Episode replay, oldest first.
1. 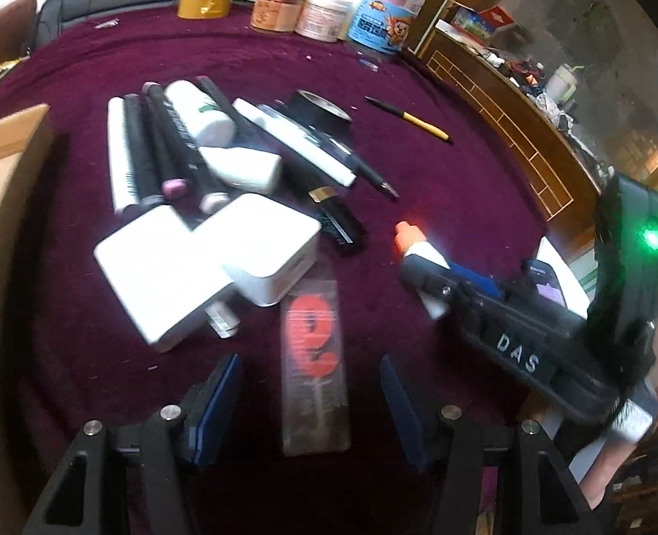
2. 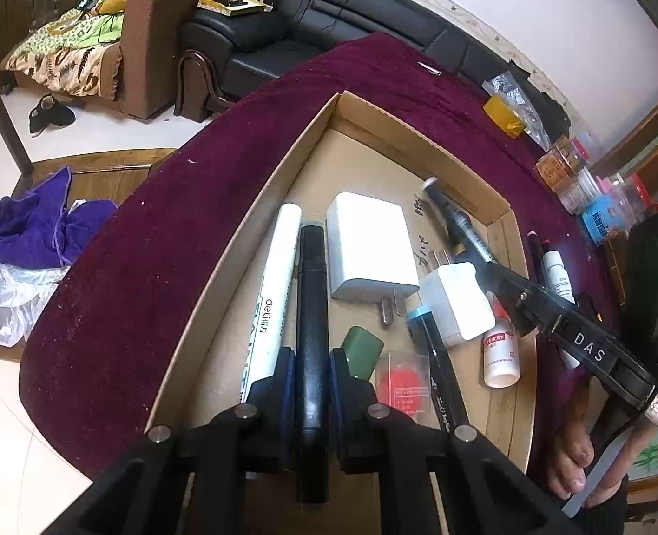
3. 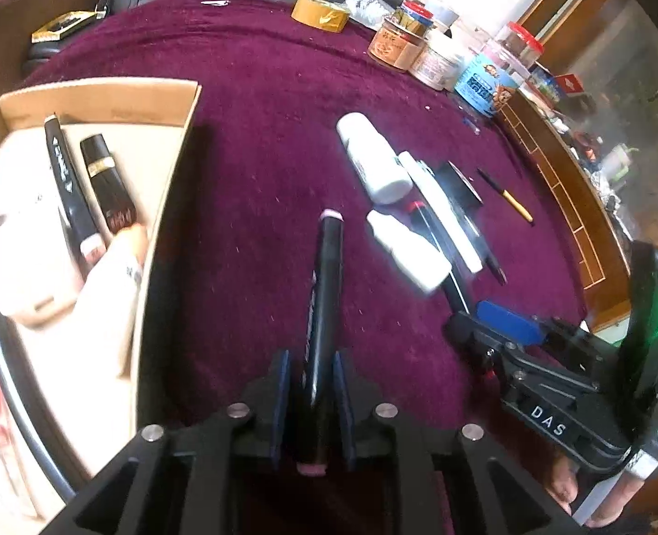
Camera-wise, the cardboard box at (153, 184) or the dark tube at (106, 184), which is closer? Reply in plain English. The nearer one is the dark tube.
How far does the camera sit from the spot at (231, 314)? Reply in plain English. 13.6 cm, roughly.
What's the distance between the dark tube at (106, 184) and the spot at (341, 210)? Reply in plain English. About 15.0 cm apart.
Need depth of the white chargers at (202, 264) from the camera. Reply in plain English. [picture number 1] The depth is 11.6 cm.
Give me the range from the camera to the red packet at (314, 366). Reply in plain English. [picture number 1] About 13.0 cm.
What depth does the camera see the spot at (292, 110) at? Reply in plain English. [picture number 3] That's 23.0 cm.
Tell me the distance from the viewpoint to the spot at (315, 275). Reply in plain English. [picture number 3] The camera is 15.1 cm from the spot at (315, 275).
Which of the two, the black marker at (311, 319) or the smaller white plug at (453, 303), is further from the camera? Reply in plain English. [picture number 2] The smaller white plug is the more distant one.
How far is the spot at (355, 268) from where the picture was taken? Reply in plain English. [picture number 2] Roughly 13.9 cm from the viewpoint.
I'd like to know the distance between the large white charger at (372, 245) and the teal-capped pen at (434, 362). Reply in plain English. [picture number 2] Close to 7.5 cm.
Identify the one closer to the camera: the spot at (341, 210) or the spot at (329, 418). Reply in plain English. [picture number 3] The spot at (329, 418), by the look of it.
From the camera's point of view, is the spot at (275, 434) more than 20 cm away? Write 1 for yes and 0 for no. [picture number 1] 0
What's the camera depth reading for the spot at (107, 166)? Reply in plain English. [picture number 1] About 14.9 cm from the camera.
